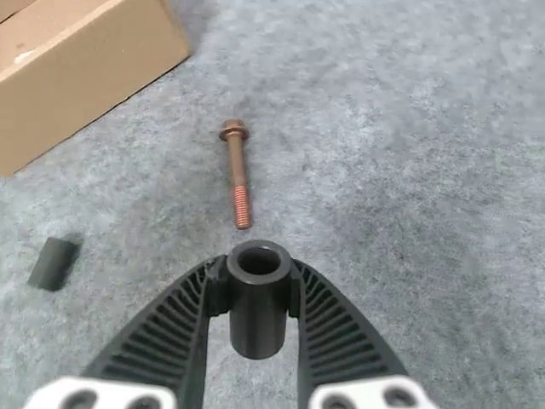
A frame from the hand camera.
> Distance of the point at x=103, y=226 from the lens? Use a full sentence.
The point at x=103, y=226 is at a depth of 26.3 cm.
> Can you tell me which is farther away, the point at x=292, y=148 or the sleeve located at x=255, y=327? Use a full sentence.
Comparing the sleeve located at x=255, y=327 and the point at x=292, y=148, the more distant object is the point at x=292, y=148.
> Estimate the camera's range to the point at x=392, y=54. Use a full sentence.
The point at x=392, y=54 is at a depth of 26.3 cm.
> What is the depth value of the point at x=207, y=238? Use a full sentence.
In camera coordinates, the point at x=207, y=238 has a depth of 24.3 cm.
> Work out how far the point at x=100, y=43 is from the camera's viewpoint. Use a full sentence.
The point at x=100, y=43 sits 25.5 cm from the camera.
